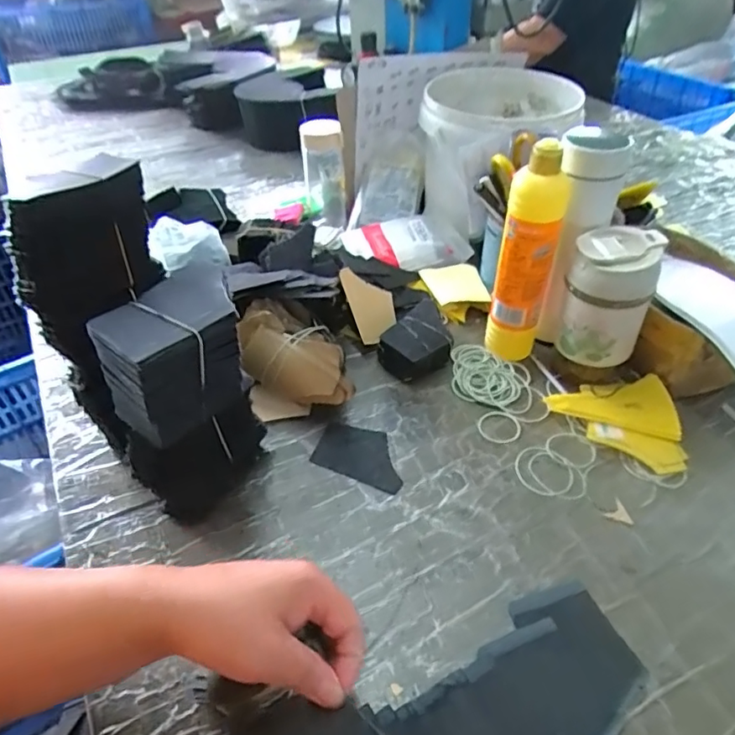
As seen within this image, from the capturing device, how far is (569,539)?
0.460 meters

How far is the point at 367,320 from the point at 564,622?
1.197 feet

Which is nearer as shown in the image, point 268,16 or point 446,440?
point 446,440

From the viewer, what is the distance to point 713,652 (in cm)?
39.2

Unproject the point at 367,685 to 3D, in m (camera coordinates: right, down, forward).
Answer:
(0.000, 0.218, 0.380)

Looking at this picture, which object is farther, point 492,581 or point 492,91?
point 492,91

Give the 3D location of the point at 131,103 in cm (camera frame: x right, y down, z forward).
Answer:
(-52.3, -58.4, 122.5)

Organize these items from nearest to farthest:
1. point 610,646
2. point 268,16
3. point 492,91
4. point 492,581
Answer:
point 610,646, point 492,581, point 492,91, point 268,16

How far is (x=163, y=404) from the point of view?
393mm

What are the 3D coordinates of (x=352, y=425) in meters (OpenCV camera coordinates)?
(-0.015, 0.059, 0.559)

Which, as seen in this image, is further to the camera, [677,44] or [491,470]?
[677,44]

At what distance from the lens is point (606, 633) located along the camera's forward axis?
15.79 inches

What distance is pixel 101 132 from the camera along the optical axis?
1.116 metres

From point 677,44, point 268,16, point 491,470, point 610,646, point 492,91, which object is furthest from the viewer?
point 677,44

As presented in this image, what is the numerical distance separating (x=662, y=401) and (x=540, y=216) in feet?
0.724

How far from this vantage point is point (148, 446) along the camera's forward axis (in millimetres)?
422

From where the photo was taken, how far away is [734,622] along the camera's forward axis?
1.341 ft

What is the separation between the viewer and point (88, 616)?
0.310 metres

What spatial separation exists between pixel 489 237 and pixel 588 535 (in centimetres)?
37.3

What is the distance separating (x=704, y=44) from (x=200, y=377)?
2715mm

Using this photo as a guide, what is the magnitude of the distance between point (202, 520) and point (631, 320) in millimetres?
432

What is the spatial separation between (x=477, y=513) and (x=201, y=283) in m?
0.298

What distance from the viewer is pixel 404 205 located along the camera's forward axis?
0.796 meters
